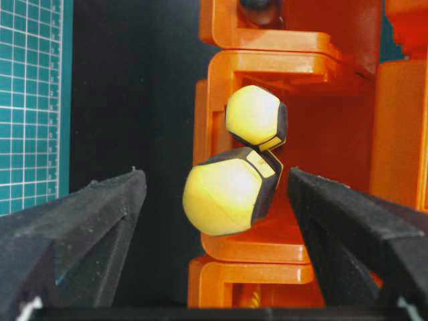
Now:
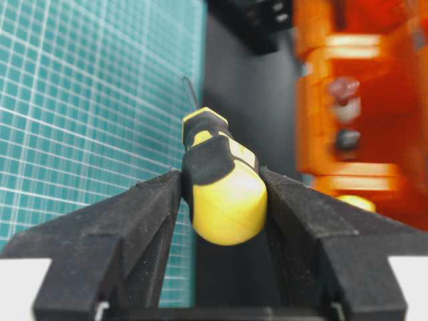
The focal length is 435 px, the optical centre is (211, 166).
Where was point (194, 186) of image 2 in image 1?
moved
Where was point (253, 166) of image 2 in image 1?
moved
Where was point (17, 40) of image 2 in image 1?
out of view
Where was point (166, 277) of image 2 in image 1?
[31, 184]
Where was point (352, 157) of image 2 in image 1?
[269, 23]
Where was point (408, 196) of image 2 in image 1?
[348, 78]
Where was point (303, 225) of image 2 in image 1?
on the gripper
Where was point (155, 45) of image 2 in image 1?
out of view
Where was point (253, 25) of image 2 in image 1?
out of view
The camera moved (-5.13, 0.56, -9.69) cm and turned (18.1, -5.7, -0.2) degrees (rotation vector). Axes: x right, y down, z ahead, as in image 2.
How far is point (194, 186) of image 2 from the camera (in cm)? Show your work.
In image 1: it moved, so can't triangulate
Estimated depth ≈ 13.5 cm
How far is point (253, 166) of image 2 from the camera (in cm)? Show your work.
In image 1: it moved, so can't triangulate
Estimated depth ≈ 14.3 cm
